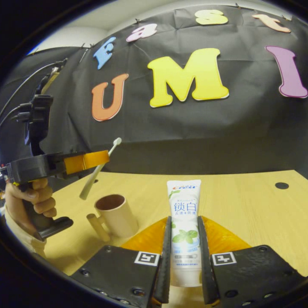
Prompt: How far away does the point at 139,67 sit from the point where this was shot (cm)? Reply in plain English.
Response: From the lens, the point at 139,67 is about 61.6 centimeters away.

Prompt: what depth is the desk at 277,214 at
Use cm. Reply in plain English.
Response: The distance between the camera and the desk at 277,214 comes out to 19.8 centimeters.

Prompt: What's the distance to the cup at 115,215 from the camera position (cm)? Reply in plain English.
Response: From where the picture was taken, the cup at 115,215 is about 24.5 centimeters away.

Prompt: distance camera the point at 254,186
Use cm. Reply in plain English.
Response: The camera is separated from the point at 254,186 by 35.7 centimeters.

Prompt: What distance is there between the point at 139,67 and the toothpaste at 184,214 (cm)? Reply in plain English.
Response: Going straight from the point at 139,67 to the toothpaste at 184,214 covers 79.3 centimeters.

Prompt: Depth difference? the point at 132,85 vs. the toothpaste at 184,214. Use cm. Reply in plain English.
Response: Depth-wise, the point at 132,85 exceeds the toothpaste at 184,214 by 52.8 centimeters.

